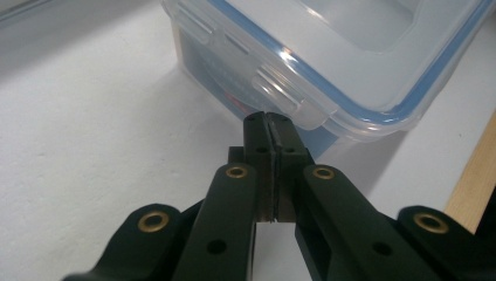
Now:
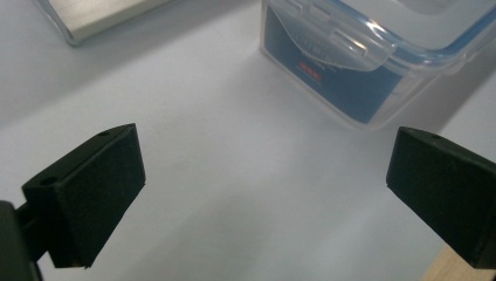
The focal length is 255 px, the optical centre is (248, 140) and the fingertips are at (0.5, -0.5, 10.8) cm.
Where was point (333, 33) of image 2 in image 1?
[256, 75]
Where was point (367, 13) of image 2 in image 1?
[298, 52]
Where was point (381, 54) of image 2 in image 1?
[319, 111]
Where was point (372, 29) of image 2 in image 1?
[304, 79]
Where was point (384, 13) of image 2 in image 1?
[319, 48]
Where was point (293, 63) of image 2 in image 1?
[217, 91]
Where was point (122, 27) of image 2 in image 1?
out of view
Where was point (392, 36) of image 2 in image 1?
[331, 89]
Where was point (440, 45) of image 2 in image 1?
[389, 101]
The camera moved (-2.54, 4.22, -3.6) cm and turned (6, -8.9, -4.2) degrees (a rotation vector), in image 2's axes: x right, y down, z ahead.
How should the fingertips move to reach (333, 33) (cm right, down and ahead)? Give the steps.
Same point in image 1: (256, 75)
Lens distortion: small
With the camera's turn undone = (256, 75) rotated by (-6, 8.9, 4.2) degrees = (299, 104)
Parallax in y = 104 − 33 = 71 px
Pixels from centre = 104 − 140 = -36 px
Depth = (focal length × move down − pixels from centre × move ahead) / parallax = (255 × 4.22 − (-36) × (-3.6)) / 71 = (1076.1 − 129.6) / 71 = 946.5 / 71 = 13.3 cm
Right of the camera = (x − centre x) × depth / focal length = (333 − 248) × 13.3 / 255 = 4.4 cm
Down from the camera = (y − centre y) × depth / focal length = (33 − 140) × 13.3 / 255 = -5.6 cm
From the fingertips = (right, down, depth) − fingertips = (4.4, -5.6, 13.3) − (0.5, -0.5, 10.8) = (3.9, -5.1, 2.5) cm
If I closed now, would that point be between the fingertips? no
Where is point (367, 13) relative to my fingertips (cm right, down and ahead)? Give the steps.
Same point in image 1: (298, 52)
Lens distortion: small
With the camera's turn undone = (298, 52) rotated by (-6, 8.9, 4.2) degrees = (344, 83)
Parallax in y = 83 − 13 = 70 px
Pixels from centre = 83 − 140 = -57 px
Depth = (focal length × move down − pixels from centre × move ahead) / parallax = (255 × 4.22 − (-57) × (-3.6)) / 70 = (1076.1 − 205.2) / 70 = 870.9 / 70 = 12.4 cm
Right of the camera = (x − centre x) × depth / focal length = (367 − 248) × 12.4 / 255 = 5.8 cm
Down from the camera = (y − centre y) × depth / focal length = (13 − 140) × 12.4 / 255 = -6.2 cm
From the fingertips = (right, down, depth) − fingertips = (5.8, -6.2, 12.4) − (0.5, -0.5, 10.8) = (5.3, -5.7, 1.6) cm
If I closed now, would that point be between the fingertips? no
